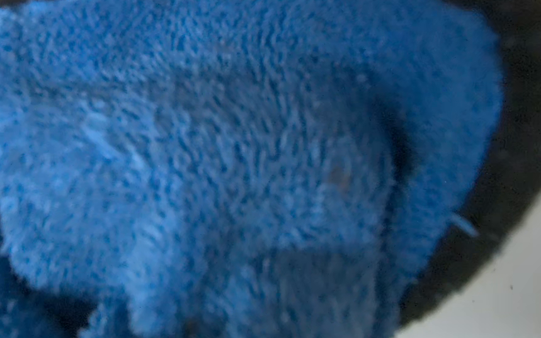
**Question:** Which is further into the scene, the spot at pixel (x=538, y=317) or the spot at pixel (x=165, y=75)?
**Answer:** the spot at pixel (x=538, y=317)

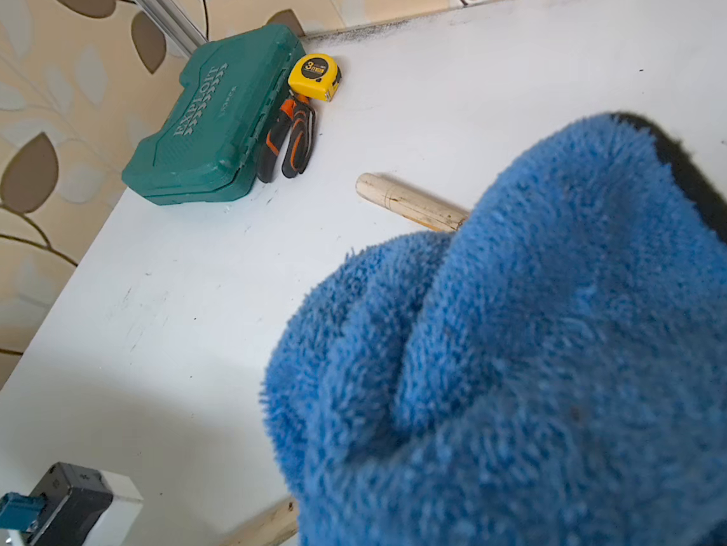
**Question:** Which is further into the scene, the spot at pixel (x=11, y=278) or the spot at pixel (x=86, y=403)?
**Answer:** the spot at pixel (x=11, y=278)

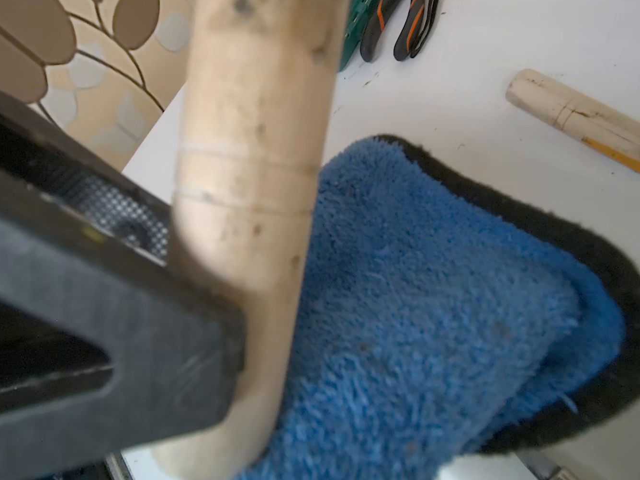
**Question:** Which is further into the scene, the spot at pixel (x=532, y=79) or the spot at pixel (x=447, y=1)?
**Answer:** the spot at pixel (x=447, y=1)

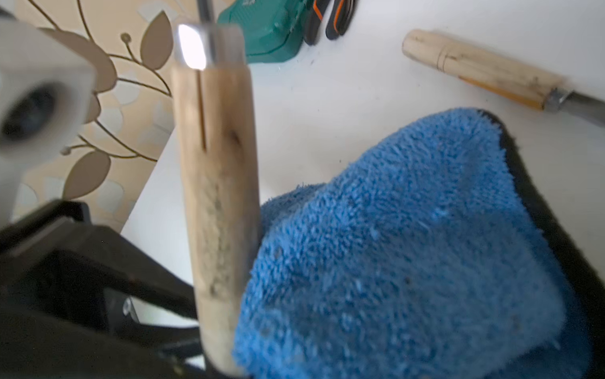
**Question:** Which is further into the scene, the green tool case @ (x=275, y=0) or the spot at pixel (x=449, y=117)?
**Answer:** the green tool case @ (x=275, y=0)

